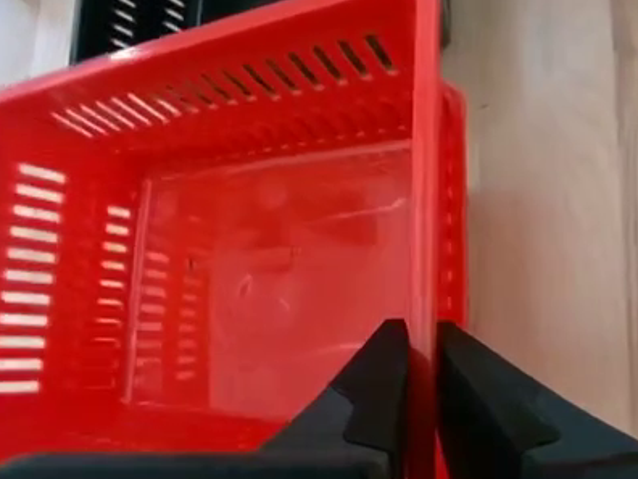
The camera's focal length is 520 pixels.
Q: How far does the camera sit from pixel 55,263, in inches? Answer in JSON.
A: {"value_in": 7.5}
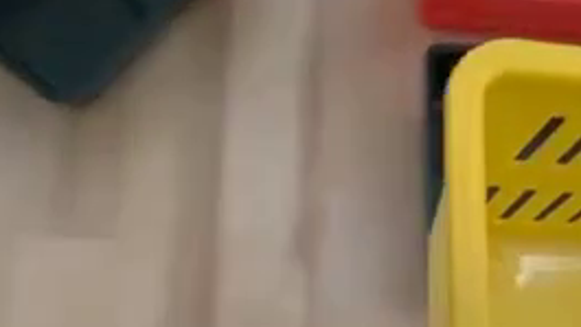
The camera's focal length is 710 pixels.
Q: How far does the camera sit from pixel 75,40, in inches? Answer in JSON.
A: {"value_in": 14.9}
